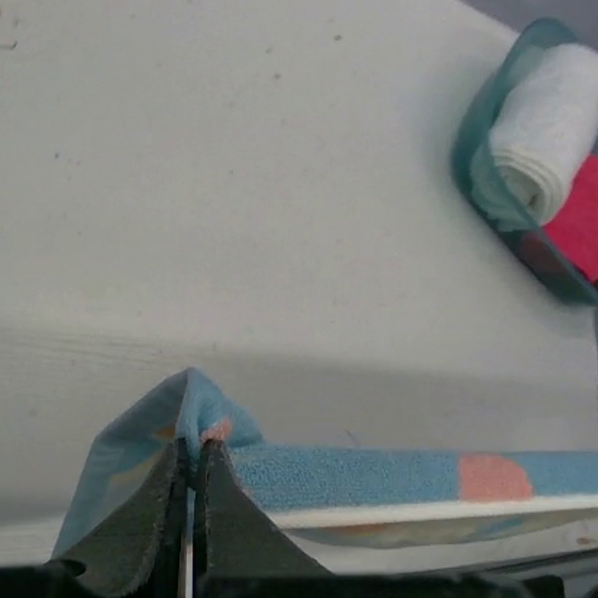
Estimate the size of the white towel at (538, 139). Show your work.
Physical size ≈ 22.9 cm
Endpoints: (496, 224), (587, 46)
Apparent size = √((587 - 496)² + (224 - 46)²) = 200 px
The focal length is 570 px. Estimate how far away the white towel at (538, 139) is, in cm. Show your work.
Distance from the camera = focal length · physical size / apparent size = 570 · 22.9 / 200 = 65.3 cm
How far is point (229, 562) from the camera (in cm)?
7.4
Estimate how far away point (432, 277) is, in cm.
63.3
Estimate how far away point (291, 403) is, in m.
0.52
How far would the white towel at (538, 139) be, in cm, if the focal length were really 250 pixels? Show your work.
Distance from the camera = focal length · physical size / apparent size = 250 · 22.9 / 200 = 28.6 cm
